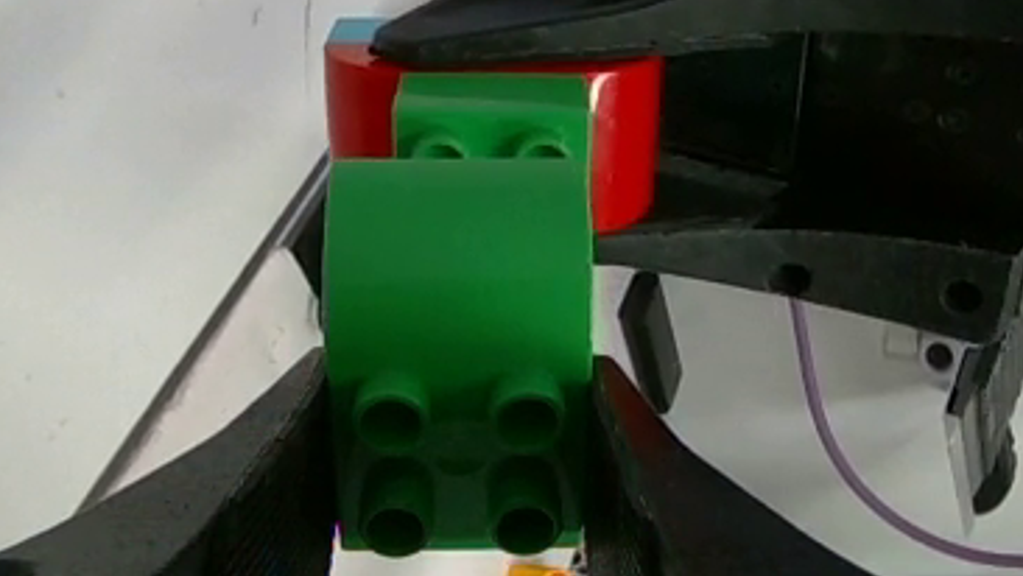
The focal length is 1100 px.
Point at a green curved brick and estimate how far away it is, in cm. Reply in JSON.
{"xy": [462, 356], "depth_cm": 12.6}
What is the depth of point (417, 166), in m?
0.134
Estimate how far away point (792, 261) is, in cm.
21.4
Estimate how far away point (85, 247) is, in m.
0.464
